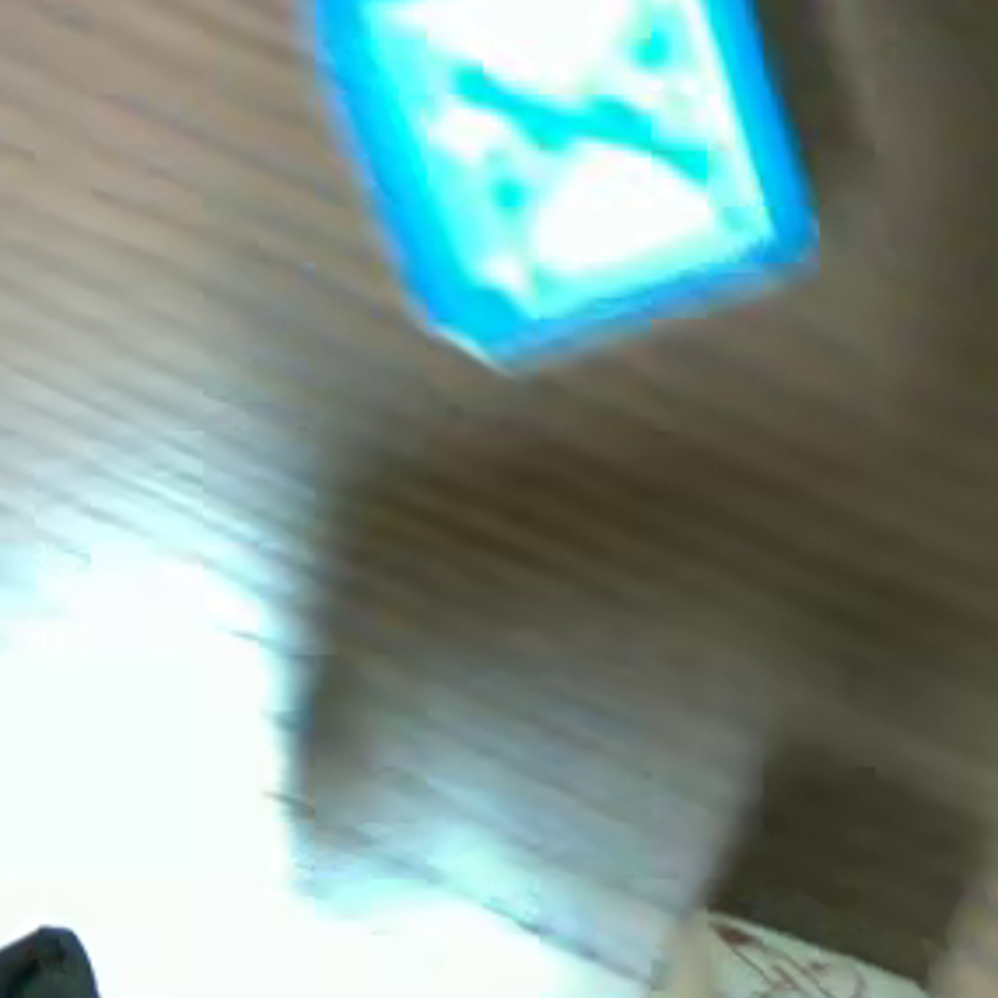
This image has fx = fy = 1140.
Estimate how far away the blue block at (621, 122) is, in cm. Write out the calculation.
Physical span ≈ 3.2 cm
Opposite edges: (366, 186), (770, 85)
Apparent span = sqrt((770 - 366)^2 + (186 - 85)^2) = 416 px
Distance = focal length * physical span / apparent span = 1140 * 3.2 / 416 = 8.8 cm
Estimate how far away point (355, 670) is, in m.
0.12
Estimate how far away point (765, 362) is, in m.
0.12
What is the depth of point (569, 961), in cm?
12.9
